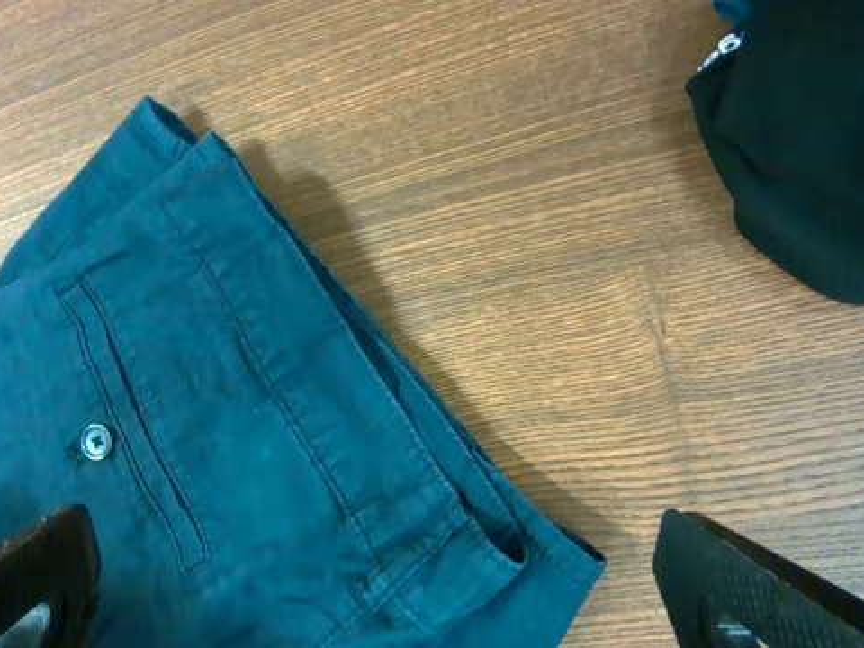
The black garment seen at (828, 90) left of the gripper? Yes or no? No.
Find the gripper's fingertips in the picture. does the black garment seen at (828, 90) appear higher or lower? Higher.
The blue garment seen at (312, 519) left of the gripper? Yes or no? Yes.
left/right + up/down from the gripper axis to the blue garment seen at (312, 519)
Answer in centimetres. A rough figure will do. left 3, then down 9
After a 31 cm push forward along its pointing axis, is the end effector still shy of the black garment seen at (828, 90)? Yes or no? No.
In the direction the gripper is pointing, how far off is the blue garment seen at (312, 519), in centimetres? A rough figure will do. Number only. 10
